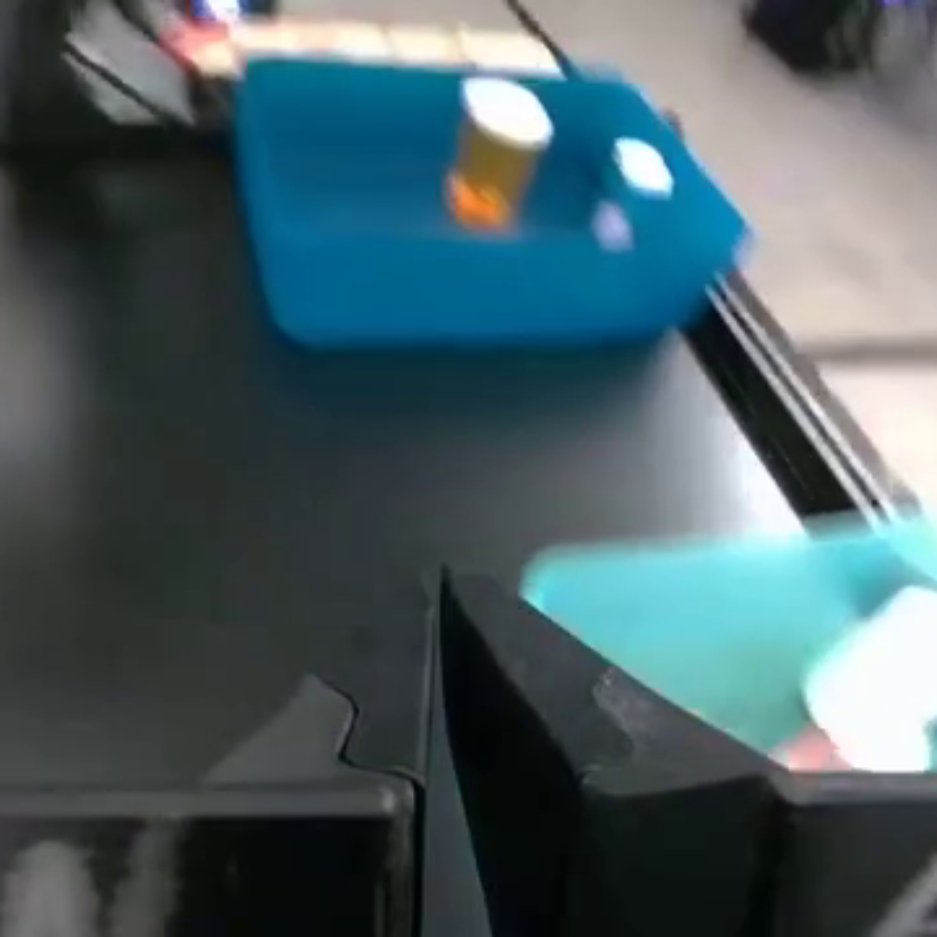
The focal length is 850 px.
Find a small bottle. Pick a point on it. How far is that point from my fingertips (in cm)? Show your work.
Where the fingertips would meet: pixel (448, 606), depth ≈ 10.9 cm
Small bottle: pixel (508, 121), depth ≈ 47.7 cm
Forward = object depth - fingertip depth = 47.7 - 10.9 = 36.8 cm
Right of the fingertips ≈ 7.0 cm
Down from the fingertips ≈ -21.2 cm
Total distance = √(forward² + right² + down²) = √(36.8² + 7.0² + (-21.2)²) = 43.0 cm
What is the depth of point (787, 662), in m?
0.340
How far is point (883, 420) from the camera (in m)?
1.832
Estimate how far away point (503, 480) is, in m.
0.386
